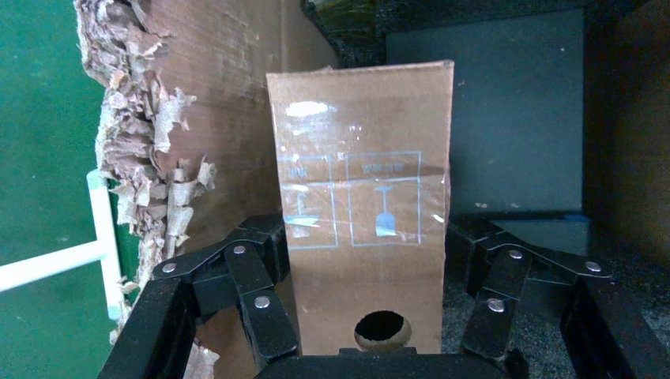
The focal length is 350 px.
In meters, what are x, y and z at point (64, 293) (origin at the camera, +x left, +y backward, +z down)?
(0.318, -0.398, 0.117)

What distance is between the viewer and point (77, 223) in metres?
0.367

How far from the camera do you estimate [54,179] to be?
0.361 metres

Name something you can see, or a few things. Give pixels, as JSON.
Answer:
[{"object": "cardboard box", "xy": [363, 228]}]

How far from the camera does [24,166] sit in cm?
36.2

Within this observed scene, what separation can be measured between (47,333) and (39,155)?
0.223 metres

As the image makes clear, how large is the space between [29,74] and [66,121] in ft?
0.182

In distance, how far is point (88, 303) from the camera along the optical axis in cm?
39.5

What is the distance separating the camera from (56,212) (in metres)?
0.368

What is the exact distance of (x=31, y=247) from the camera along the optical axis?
1.251 feet

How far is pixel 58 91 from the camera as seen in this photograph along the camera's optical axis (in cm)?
33.5

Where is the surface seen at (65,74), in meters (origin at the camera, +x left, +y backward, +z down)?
(0.262, -0.329, -0.115)

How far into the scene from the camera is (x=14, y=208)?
14.79 inches
